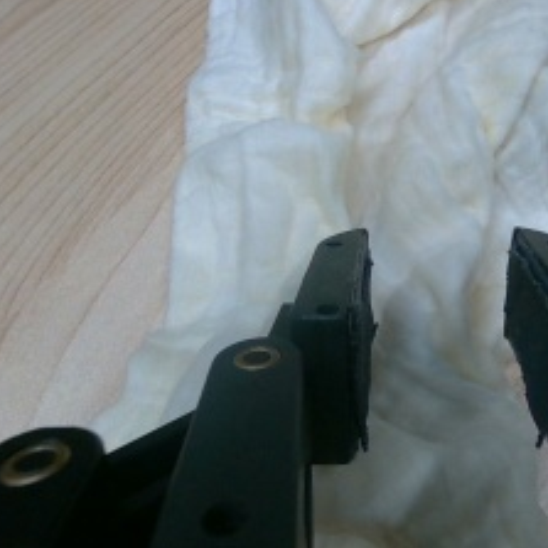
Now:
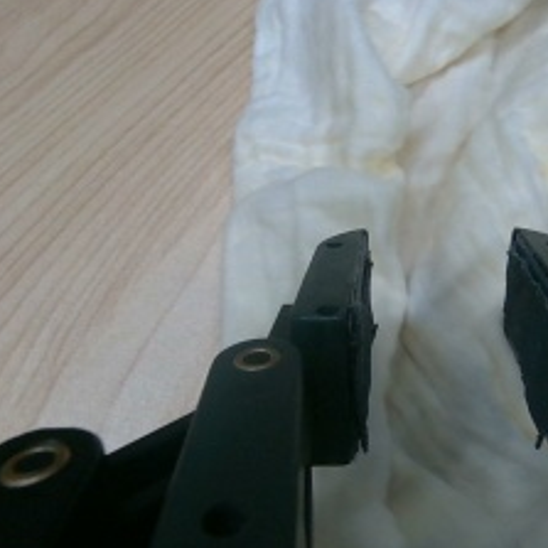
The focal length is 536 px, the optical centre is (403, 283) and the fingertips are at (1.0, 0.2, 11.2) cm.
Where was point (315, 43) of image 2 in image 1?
[268, 2]
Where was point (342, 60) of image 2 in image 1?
[291, 15]
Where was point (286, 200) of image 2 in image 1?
[235, 151]
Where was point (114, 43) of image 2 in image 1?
[70, 4]
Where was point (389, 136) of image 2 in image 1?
[336, 90]
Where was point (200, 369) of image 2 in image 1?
[150, 319]
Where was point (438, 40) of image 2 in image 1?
[390, 0]
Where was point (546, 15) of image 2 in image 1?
out of view
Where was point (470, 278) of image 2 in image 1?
[413, 225]
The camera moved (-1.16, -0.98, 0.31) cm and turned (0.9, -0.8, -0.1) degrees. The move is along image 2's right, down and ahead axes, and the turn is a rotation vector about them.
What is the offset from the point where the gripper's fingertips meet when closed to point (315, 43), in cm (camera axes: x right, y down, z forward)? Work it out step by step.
Same point in image 1: (268, 2)
Lens distortion: small
Corrected for the turn = (268, 2) rotated by (-0.9, 0.8, 0.1) degrees = (277, 13)
Parallax in x = 277 - 315 = -38 px
Pixels from centre = 277 - 403 = -126 px
Depth = (focal length × move right - pixels from centre × move ahead) / parallax = (536 × (-1.16) - (-126) × 0.31) / (-38) = (-621.76 - (-39.06)) / (-38) = -582.7 / (-38) = 15.3 cm
Right of the camera = (x - centre x) × depth / focal length = (315 - 403) × 15.3 / 536 = -2.5 cm
Down from the camera = (y - centre y) × depth / focal length = (43 - 283) × 15.3 / 536 = -6.9 cm
Offset = (right, down, depth) - fingertips = (-2.5, -6.9, 15.3) - (1.0, 0.2, 11.2) = (-3.5, -7.1, 4.1) cm
Between the fingers? no
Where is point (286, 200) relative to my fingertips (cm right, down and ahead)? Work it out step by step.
Same point in image 1: (235, 151)
Lens distortion: small
Corrected for the turn = (235, 151) rotated by (-0.9, 0.8, 0.1) degrees = (244, 160)
Parallax in x = 244 - 286 = -42 px
Pixels from centre = 244 - 403 = -159 px
Depth = (focal length × move right - pixels from centre × move ahead) / parallax = (536 × (-1.16) - (-159) × 0.31) / (-42) = (-621.76 - (-49.29)) / (-42) = -572.47 / (-42) = 13.6 cm
Right of the camera = (x - centre x) × depth / focal length = (286 - 403) × 13.6 / 536 = -3.0 cm
Down from the camera = (y - centre y) × depth / focal length = (200 - 283) × 13.6 / 536 = -2.1 cm
Offset = (right, down, depth) - fingertips = (-3.0, -2.1, 13.6) - (1.0, 0.2, 11.2) = (-4.0, -2.3, 2.4) cm
Between the fingers? no
